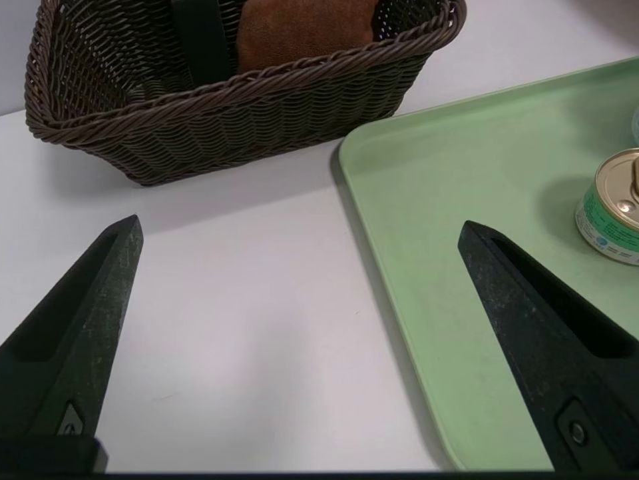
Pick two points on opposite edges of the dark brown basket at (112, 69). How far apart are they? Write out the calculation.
Real size ≈ 27.1 cm
Opposite edges: (25, 92), (404, 92)
Size in pixels = 404 − 25 = 379 px
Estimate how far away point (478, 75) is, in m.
0.38
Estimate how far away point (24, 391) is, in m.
0.07
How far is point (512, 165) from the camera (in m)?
0.32
